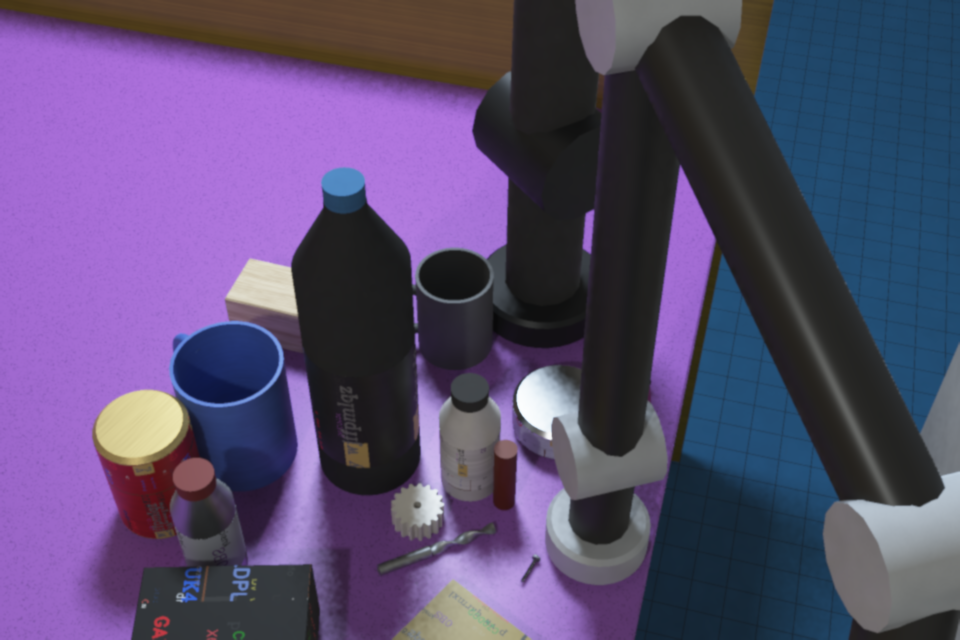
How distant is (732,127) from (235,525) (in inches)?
20.64

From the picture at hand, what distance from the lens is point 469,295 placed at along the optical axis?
1167 mm

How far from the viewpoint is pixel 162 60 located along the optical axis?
4.828ft

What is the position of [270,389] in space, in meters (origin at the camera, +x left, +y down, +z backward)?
(0.166, 0.055, -0.988)

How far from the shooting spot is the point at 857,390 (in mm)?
597

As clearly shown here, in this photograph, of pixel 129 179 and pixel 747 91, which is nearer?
pixel 747 91

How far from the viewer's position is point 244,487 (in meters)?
1.052

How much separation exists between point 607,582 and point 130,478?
38.1 cm

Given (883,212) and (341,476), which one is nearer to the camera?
(341,476)

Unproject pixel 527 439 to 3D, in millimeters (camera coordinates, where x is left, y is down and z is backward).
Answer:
(-41, 103, -1074)

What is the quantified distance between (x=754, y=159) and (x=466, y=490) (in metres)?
0.496

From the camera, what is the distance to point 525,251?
3.650 ft

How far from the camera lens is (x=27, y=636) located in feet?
3.161

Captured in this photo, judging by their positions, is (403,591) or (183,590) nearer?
(183,590)

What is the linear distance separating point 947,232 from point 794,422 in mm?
539

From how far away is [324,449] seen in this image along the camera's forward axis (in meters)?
1.032

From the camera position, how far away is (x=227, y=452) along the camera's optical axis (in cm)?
101.5
